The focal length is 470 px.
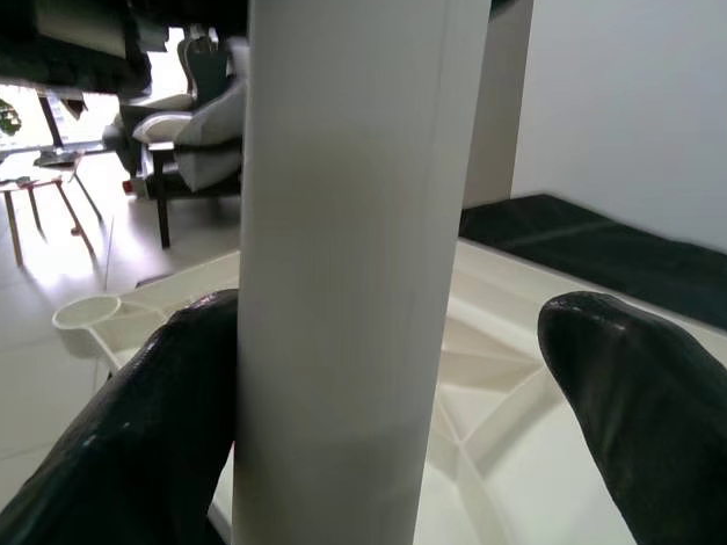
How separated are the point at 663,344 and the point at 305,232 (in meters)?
0.056

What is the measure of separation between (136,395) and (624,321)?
7.5cm

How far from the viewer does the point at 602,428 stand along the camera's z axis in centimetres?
7.6

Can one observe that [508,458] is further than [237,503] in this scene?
Yes

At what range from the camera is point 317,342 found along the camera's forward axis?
69 mm

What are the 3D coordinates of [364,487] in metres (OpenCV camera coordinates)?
(0.000, 0.034, 0.075)

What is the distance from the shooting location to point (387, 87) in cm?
6.3

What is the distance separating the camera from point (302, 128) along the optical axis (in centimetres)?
6.4

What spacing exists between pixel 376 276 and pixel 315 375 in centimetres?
1.7

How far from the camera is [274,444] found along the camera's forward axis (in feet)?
0.243

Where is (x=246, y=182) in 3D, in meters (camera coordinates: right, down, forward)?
(-0.018, -0.014, 0.072)

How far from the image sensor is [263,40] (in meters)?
0.065

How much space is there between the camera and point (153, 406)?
0.062 meters

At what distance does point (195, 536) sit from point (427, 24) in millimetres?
77

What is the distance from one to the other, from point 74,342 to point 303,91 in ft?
1.094

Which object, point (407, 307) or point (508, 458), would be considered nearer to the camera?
point (407, 307)

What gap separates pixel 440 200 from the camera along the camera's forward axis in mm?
70

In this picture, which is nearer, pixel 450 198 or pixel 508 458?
pixel 450 198

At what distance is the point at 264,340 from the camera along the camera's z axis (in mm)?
71

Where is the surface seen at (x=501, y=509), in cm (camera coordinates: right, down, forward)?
(6.3, 10.8, 21.5)

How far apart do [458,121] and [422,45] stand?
0.039ft
